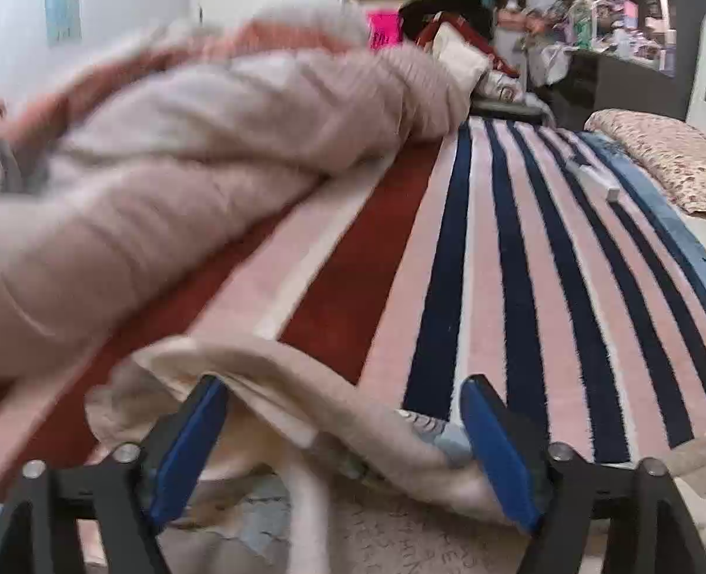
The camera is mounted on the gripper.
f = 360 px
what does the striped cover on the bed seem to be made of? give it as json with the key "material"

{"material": "fabric"}

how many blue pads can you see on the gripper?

there are two blue pads.

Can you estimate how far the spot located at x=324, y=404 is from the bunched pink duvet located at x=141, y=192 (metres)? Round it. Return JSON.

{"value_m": 0.28}

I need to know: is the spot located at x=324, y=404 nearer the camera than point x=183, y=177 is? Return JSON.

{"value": true}

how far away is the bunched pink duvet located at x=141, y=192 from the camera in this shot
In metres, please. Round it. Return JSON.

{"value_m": 0.29}

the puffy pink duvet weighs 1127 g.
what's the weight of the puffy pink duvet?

1127 g

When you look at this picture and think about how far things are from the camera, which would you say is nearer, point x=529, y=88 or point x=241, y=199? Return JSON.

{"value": "point x=241, y=199"}

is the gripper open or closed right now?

the gripper is open.

